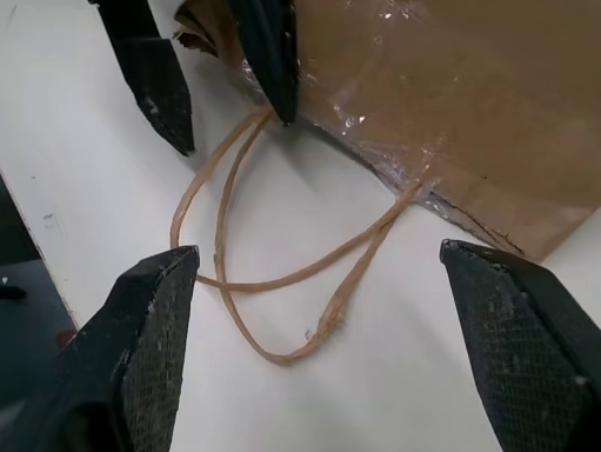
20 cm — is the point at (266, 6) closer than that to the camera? Yes.
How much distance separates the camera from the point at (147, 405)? 6.7 cm.
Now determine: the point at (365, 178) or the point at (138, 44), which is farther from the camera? The point at (365, 178).
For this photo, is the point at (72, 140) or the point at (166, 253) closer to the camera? The point at (166, 253).
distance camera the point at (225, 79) 23.3 cm.
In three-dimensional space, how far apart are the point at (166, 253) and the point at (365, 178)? 14.2 cm.
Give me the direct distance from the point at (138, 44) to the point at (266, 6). 6.1 cm.
